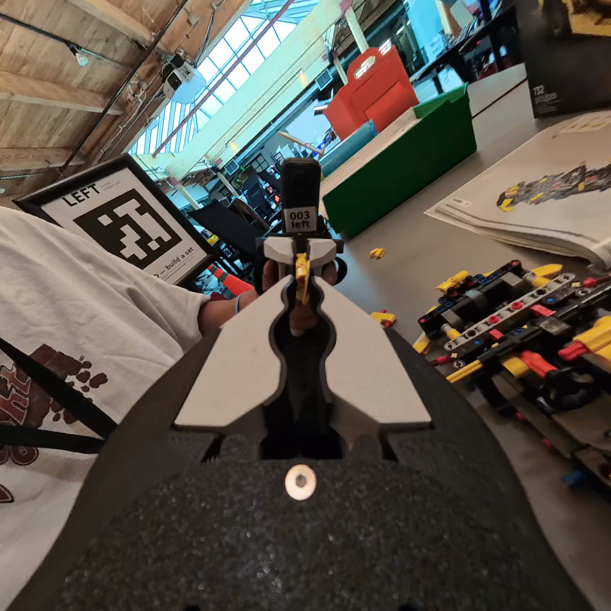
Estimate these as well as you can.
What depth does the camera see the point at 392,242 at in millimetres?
~402 mm
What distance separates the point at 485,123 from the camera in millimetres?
~520 mm
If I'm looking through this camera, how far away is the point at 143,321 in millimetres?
~350 mm
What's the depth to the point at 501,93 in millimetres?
~589 mm
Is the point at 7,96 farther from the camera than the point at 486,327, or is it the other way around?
the point at 7,96
